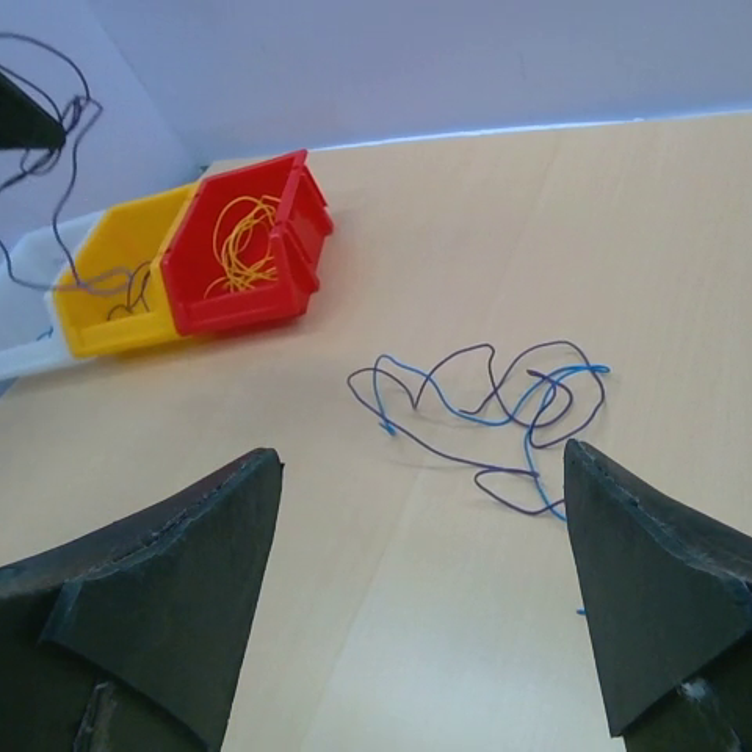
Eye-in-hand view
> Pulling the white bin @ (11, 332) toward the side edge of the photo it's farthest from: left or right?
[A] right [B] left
A
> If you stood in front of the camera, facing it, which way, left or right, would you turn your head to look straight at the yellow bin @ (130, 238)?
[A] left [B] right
B
